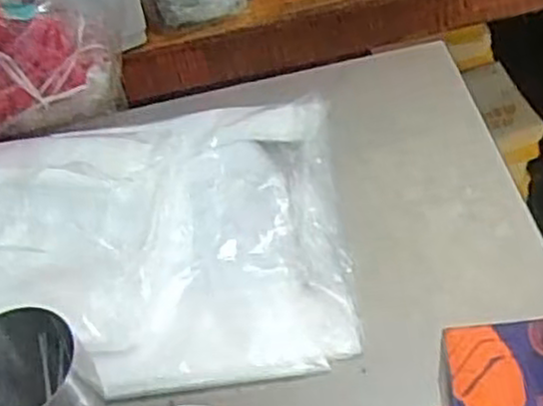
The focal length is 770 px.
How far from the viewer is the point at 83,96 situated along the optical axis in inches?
27.86

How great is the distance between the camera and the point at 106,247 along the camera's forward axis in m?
0.56

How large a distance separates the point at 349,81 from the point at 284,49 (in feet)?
0.61

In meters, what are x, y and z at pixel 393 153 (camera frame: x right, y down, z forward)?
(0.099, -0.040, 0.623)

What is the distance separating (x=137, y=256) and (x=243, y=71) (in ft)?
1.19

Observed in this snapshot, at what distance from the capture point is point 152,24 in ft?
2.67

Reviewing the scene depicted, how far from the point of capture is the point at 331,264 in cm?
54.3

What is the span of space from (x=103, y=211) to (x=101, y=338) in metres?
0.11

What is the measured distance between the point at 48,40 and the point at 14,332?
0.32m

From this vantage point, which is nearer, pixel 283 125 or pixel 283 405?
pixel 283 405

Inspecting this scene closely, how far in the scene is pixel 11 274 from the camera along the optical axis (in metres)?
0.56

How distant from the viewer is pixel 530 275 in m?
0.54

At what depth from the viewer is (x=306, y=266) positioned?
543 millimetres

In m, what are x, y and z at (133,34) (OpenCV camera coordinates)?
(-0.148, -0.181, 0.814)

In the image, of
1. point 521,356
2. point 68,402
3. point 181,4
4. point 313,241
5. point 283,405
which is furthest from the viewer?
point 181,4

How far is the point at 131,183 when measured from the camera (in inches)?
24.07

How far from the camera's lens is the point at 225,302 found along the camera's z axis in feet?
1.77

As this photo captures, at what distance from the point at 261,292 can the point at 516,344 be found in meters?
0.21

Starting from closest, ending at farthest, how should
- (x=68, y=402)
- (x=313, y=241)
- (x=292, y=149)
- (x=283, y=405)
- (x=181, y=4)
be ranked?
1. (x=68, y=402)
2. (x=283, y=405)
3. (x=313, y=241)
4. (x=292, y=149)
5. (x=181, y=4)

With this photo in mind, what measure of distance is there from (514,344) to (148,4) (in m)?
0.57

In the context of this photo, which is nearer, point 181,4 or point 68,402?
point 68,402

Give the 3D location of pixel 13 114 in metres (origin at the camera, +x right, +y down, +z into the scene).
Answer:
(-0.238, -0.082, 0.700)

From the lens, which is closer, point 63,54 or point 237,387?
point 237,387
